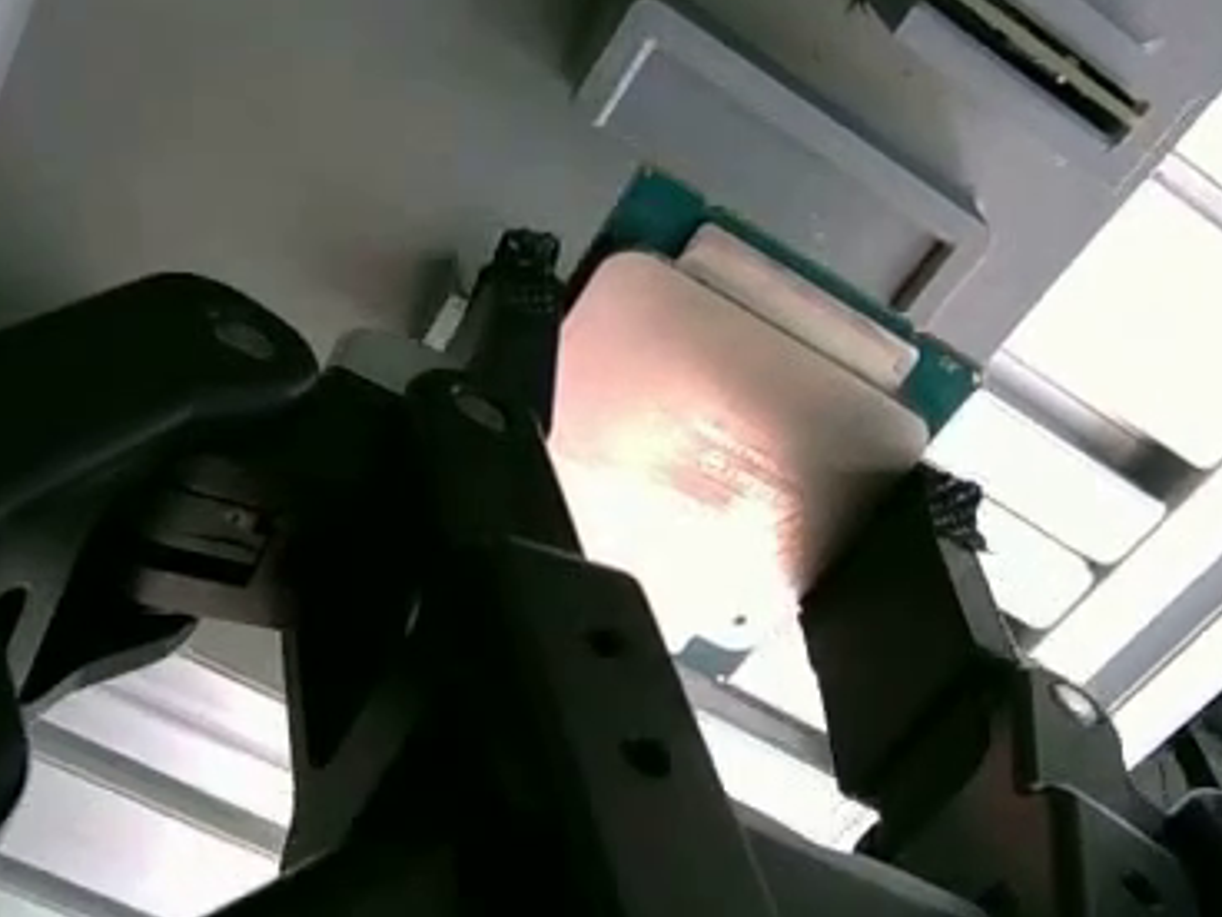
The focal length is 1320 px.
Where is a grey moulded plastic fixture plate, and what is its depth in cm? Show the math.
Pixel: (672, 91)
Opposite edges: (603, 45), (962, 278)
Span in pixels = √((962 − 603)² + (278 − 45)²) = 428 px
True span ≈ 5.7 cm
Distance from the camera = focal length × true span ÷ span in pixels = 1320 × 5.7 ÷ 428 = 17.6 cm
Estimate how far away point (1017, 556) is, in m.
0.23
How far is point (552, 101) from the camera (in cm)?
17.9
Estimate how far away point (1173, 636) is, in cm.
23.6
